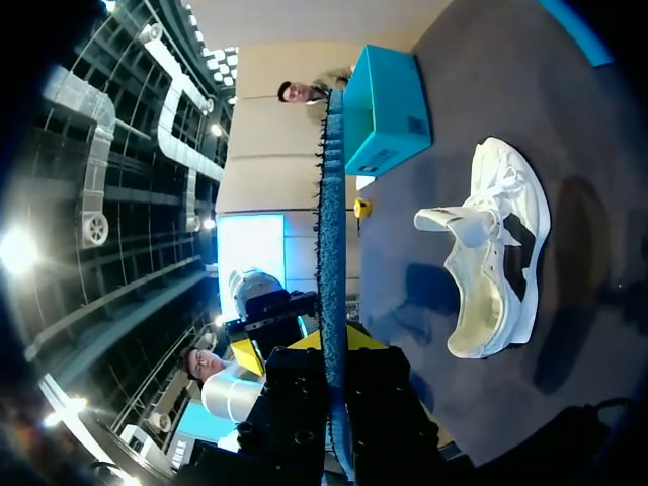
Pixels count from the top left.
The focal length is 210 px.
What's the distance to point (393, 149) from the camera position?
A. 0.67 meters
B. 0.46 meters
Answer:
B
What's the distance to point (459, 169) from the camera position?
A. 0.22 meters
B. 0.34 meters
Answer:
B
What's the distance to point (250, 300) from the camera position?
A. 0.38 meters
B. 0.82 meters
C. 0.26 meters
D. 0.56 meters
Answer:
C
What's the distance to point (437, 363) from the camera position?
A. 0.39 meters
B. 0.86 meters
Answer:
A
